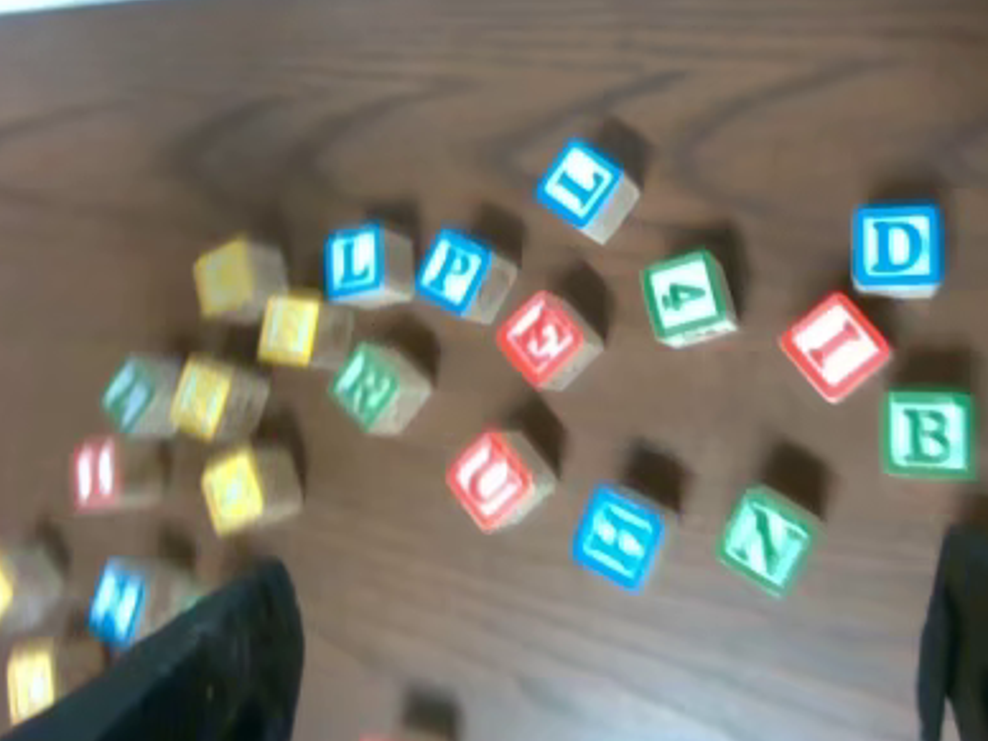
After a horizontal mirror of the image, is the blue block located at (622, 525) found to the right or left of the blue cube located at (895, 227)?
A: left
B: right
B
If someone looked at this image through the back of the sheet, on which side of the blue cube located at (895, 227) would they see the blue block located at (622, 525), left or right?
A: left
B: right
B
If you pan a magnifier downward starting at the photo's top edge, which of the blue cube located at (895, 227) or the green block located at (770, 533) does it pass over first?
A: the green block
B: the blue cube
B
